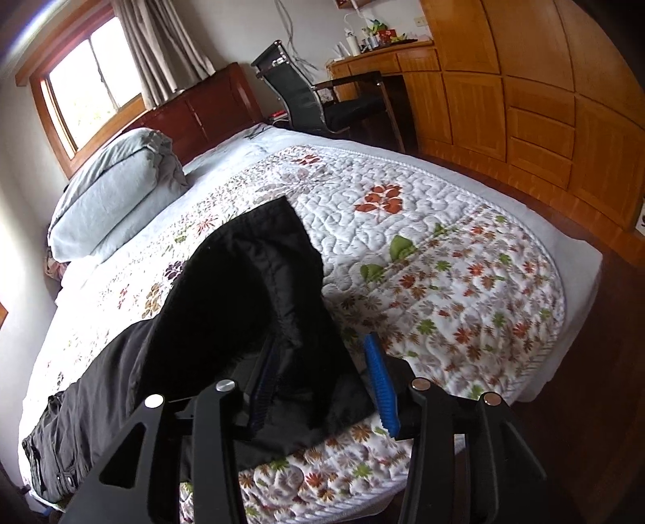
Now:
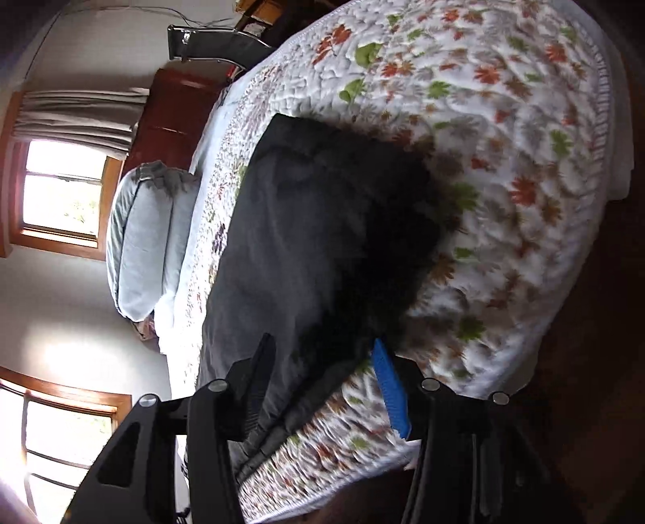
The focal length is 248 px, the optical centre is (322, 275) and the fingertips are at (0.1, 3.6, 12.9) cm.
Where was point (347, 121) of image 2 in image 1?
[354, 295]
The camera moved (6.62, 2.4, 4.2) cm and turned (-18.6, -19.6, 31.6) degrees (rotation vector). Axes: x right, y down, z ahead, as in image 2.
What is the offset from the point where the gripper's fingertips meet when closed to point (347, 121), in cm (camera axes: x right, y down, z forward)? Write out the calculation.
In image 1: (354, 295)
Lens distortion: large, but it has little effect on this depth
Without the rotation = (354, 295) rotated by (18.6, 19.6, -31.6) degrees = (430, 165)
Disparity in x = 430 - 347 = 83 px
Pixels from centre = 430 - 322 = 108 px
Depth = (focal length * move right - pixels from centre * move ahead) / disparity = (248 * 6.62 - 108 * 4.2) / 83 = (1641.76 - 453.6) / 83 = 1188.16 / 83 = 14.3 cm
Right of the camera: about 1.7 cm
Down from the camera: about -10.3 cm
From the fingertips = (right, down, depth) - fingertips = (1.7, -10.3, 14.3) - (0.1, 3.6, 12.9) = (1.6, -13.9, 1.4) cm
If I closed now, would that point be between the fingertips? no
